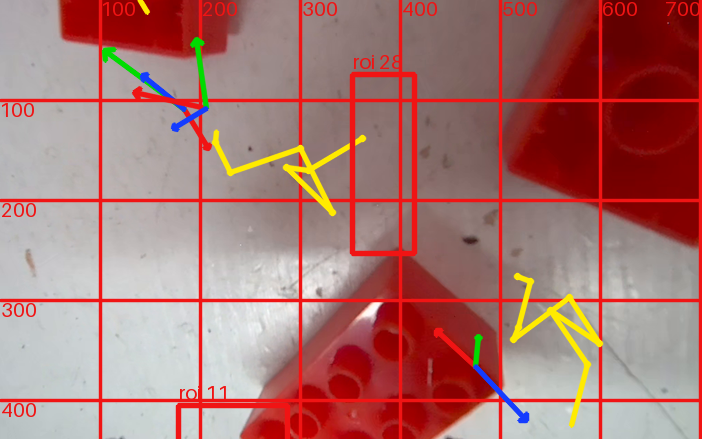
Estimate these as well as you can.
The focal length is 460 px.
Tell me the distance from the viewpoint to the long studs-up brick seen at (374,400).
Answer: Close to 115 mm.
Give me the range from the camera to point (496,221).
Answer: 116 mm.
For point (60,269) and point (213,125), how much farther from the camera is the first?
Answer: Around 28 mm deeper.
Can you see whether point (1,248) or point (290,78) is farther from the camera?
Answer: That's point (1,248).
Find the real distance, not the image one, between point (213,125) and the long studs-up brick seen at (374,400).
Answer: My estimate is 77 mm.
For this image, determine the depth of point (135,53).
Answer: That's 119 mm.
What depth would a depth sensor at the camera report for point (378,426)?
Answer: It's 115 mm away.
